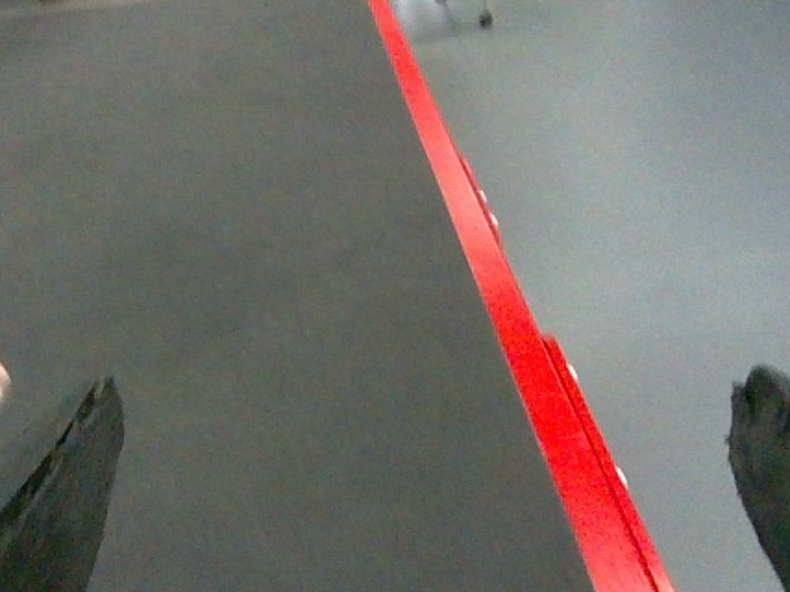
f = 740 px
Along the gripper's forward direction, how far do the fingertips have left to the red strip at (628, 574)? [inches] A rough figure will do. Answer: 7 inches ahead.
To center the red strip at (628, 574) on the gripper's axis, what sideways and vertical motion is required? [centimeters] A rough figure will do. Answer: Shift 14 centimeters right and 27 centimeters down.
